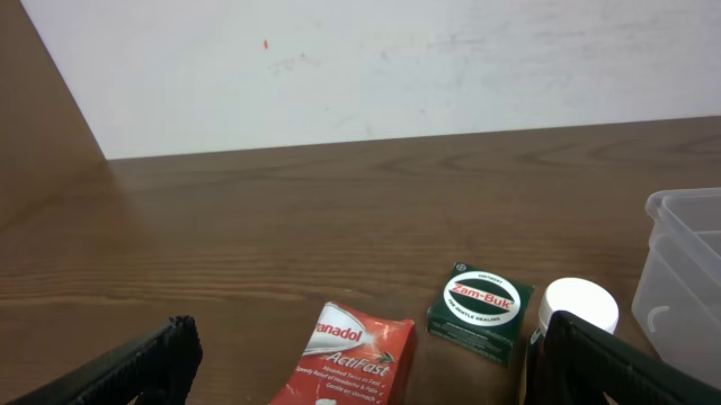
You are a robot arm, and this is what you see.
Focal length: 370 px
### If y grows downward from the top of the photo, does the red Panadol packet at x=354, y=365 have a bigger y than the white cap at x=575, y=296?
Yes.

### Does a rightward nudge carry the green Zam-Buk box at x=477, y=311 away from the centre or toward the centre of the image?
Away from the centre.

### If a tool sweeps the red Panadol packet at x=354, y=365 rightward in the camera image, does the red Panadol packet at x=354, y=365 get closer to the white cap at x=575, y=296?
Yes.

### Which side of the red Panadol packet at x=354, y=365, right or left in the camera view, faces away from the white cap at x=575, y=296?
Left.

